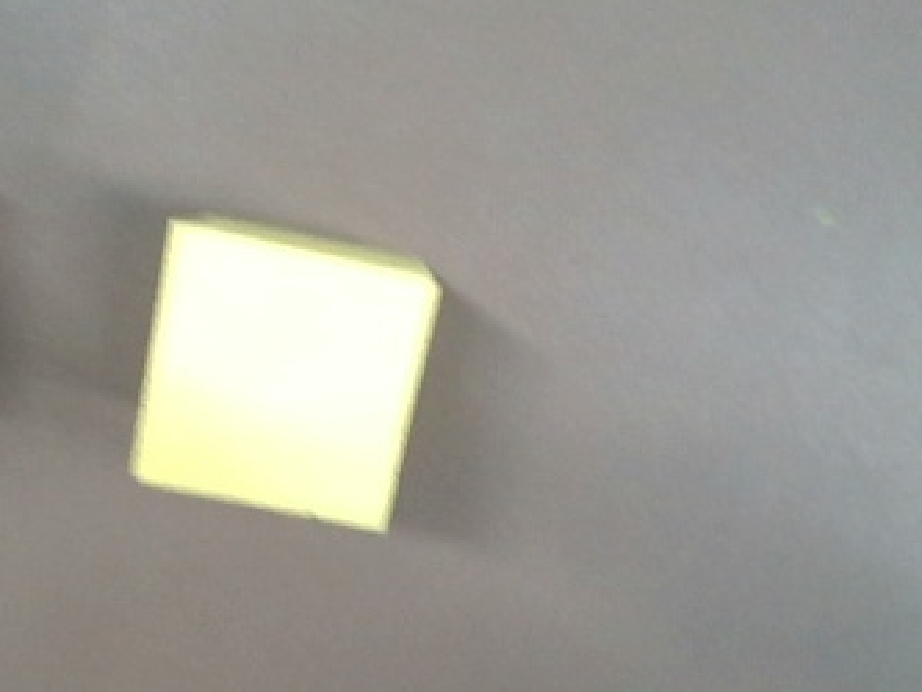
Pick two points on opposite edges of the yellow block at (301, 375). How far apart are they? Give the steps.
Physical size: about 6.3 cm
Edges: (148, 344), (419, 399)
Size in pixels = sqrt((419 - 148)^2 + (399 - 344)^2) = 277 px
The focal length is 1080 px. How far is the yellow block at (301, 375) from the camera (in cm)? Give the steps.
Distance from the camera = focal length * physical size / size in pixels = 1080 * 6.3 / 277 = 24.6 cm
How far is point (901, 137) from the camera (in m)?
0.294
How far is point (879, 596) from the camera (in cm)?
32.8
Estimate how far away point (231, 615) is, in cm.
32.7
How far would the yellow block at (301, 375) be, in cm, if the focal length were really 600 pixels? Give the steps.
Distance from the camera = focal length * physical size / size in pixels = 600 * 6.3 / 277 = 13.6 cm
